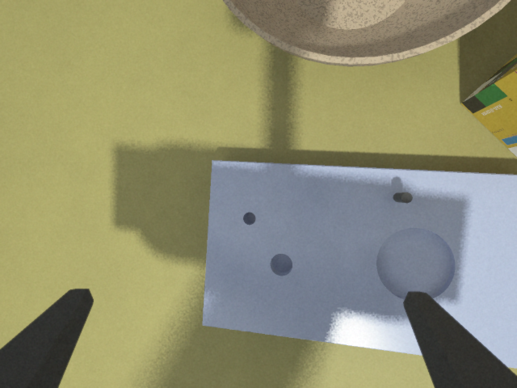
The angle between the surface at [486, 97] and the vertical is 0 degrees.
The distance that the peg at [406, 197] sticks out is 14 millimetres.
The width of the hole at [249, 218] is 6 millimetres.
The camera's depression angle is 81 degrees.
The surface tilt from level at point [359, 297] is 0 degrees.
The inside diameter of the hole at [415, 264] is 33 millimetres.
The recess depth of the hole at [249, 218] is 9 millimetres.
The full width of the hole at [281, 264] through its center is 11 millimetres.
